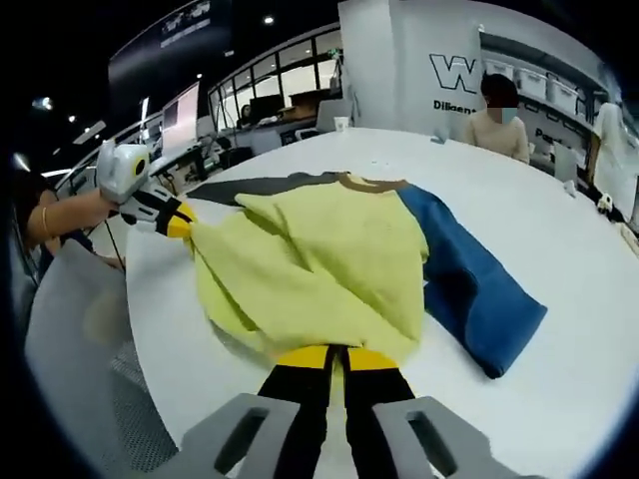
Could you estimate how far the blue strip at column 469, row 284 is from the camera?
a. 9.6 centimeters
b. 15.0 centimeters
b
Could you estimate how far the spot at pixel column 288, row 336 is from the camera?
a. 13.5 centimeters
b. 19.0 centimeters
a
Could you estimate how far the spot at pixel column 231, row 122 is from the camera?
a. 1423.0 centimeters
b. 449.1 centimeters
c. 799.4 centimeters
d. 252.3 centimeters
b
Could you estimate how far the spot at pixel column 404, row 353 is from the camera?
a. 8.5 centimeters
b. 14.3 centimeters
b
